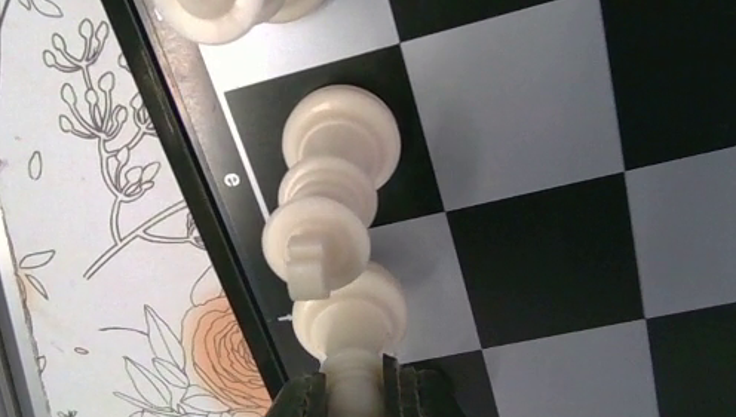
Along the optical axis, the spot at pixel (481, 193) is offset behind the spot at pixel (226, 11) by 49 millimetres.
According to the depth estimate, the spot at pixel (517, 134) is 109 millimetres from the camera.
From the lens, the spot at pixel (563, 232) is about 117 millimetres away.
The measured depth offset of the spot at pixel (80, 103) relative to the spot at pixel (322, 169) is 45 millimetres.
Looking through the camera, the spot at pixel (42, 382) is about 165 millimetres away.
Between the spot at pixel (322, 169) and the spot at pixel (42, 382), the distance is 123 millimetres.
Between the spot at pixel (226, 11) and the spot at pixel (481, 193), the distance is 63 millimetres.
